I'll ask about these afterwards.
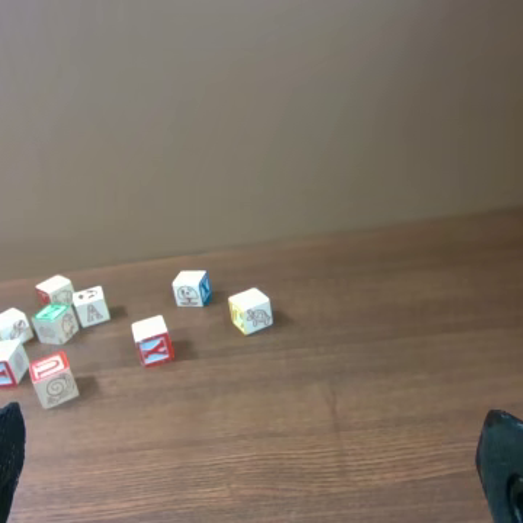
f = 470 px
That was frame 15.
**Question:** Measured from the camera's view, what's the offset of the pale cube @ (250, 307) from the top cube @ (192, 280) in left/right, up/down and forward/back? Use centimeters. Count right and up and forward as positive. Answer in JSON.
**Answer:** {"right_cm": 6, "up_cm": -2, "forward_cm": -6}

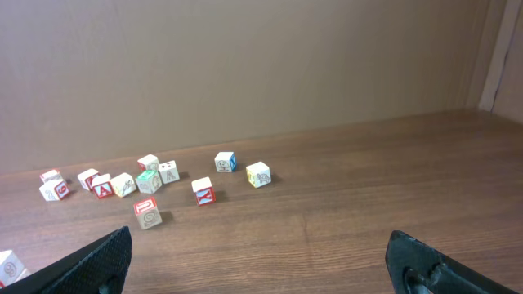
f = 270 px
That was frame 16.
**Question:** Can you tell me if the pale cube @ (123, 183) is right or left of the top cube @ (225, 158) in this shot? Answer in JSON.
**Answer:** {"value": "left"}

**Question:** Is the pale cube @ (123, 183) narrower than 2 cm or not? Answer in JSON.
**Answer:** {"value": false}

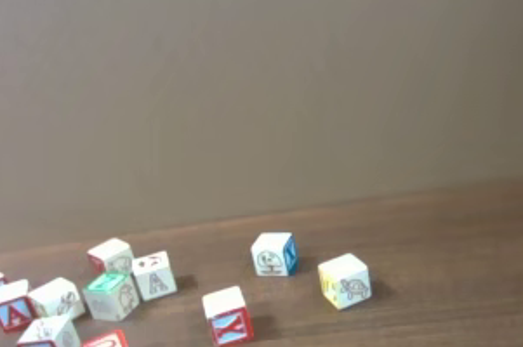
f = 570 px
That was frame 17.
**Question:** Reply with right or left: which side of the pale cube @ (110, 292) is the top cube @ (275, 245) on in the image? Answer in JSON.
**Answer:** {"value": "right"}

